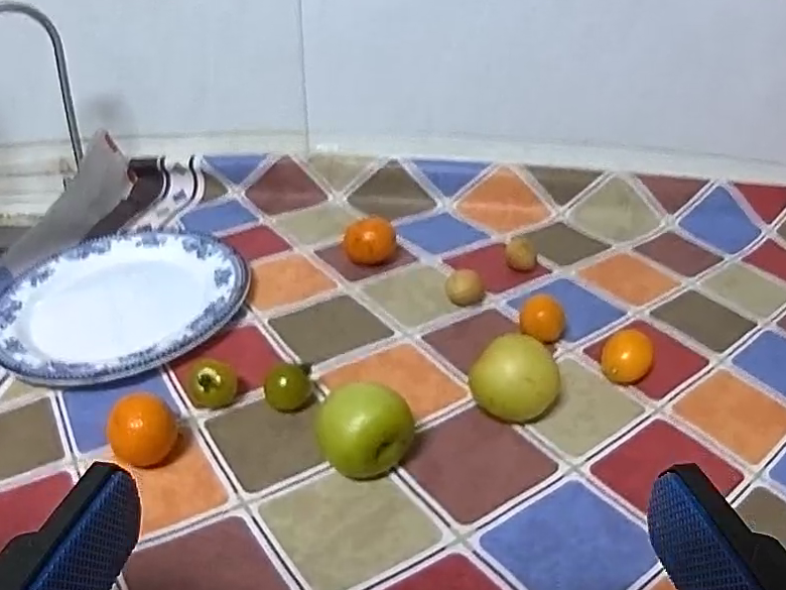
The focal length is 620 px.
Input: What's the actual width across the apple near 365,423? A rough figure will do. Write numbers in words.
Output: fifty millimetres
Input: What depth does the camera see the orange near 141,427 at? A rough figure will do. Write numbers in words.
Output: three hundred three millimetres
Input: I'd like to know which is nearer the camera: the plate near 102,313 or the apple near 365,423.
Output: the apple
